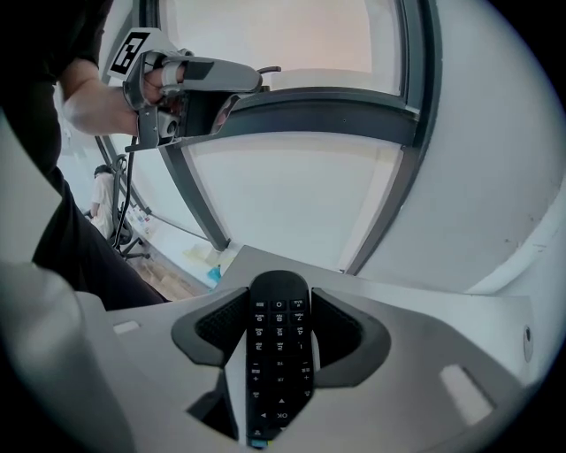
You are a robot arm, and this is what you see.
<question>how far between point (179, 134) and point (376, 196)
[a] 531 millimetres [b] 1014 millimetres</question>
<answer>[a] 531 millimetres</answer>
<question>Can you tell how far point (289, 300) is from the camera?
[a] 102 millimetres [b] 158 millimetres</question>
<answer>[a] 102 millimetres</answer>
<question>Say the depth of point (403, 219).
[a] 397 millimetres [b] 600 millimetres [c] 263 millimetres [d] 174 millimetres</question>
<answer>[c] 263 millimetres</answer>
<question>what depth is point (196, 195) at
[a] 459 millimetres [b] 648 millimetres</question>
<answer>[b] 648 millimetres</answer>
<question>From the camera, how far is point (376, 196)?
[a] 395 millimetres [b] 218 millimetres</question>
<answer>[a] 395 millimetres</answer>
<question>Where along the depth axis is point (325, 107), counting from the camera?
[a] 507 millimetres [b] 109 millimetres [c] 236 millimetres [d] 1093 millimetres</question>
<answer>[c] 236 millimetres</answer>
